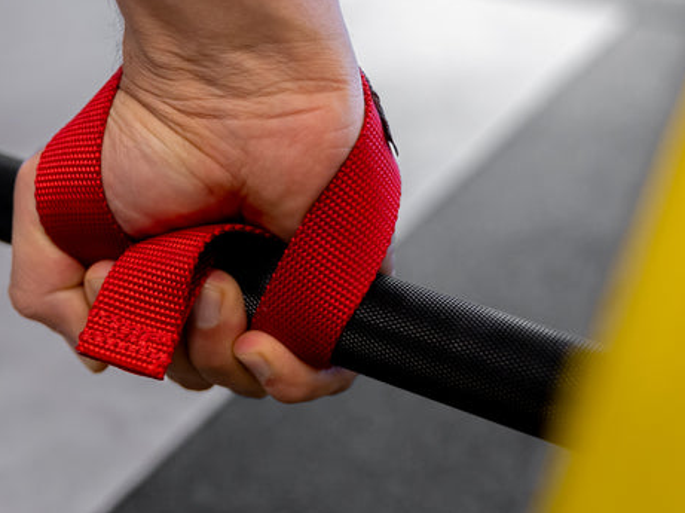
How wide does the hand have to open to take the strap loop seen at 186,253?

0.100 meters

